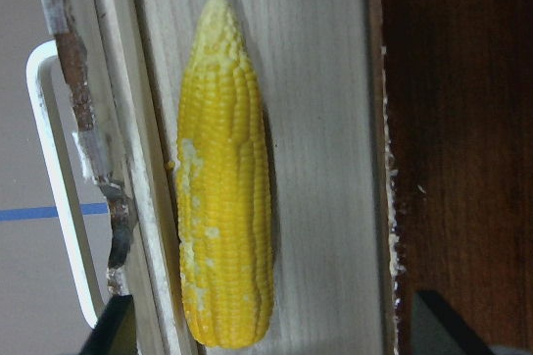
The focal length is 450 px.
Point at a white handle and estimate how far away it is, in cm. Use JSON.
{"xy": [43, 55], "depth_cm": 22.6}
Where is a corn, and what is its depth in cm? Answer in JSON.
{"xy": [222, 177], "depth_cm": 21.7}
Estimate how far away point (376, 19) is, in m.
0.164
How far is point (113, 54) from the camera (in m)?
0.215
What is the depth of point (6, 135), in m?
0.389
